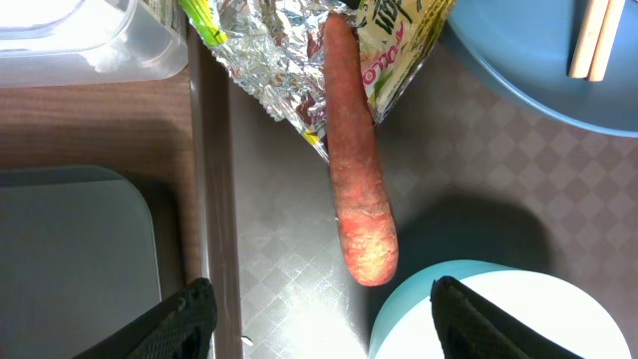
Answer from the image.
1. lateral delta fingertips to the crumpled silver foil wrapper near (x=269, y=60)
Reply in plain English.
For the crumpled silver foil wrapper near (x=269, y=60): 2.5 centimeters to the left.
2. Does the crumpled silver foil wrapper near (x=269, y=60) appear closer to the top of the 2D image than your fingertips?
Yes.
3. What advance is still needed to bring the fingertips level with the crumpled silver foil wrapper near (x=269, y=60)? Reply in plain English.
Looks like 9.5 centimeters.
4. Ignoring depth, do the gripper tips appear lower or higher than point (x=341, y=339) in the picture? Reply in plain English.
In the picture, the gripper tips appear higher than point (x=341, y=339).
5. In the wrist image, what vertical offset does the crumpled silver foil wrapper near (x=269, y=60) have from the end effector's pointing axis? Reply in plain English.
Looks like 5.5 centimeters up.
